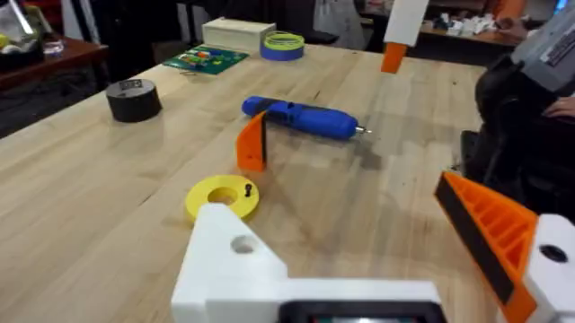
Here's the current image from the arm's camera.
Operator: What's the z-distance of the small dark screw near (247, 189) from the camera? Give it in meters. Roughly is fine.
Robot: 0.40 meters, roughly.
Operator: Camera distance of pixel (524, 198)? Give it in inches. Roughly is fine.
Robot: Looks like 16 inches.
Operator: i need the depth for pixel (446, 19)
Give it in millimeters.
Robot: The camera is 1541 millimeters from pixel (446, 19).
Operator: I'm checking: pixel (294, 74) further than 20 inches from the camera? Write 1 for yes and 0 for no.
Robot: 1
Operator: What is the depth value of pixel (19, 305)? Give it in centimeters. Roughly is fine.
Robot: 30 centimeters from the camera.
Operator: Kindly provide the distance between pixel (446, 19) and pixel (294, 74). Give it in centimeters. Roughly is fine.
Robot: Around 116 centimeters, point to point.
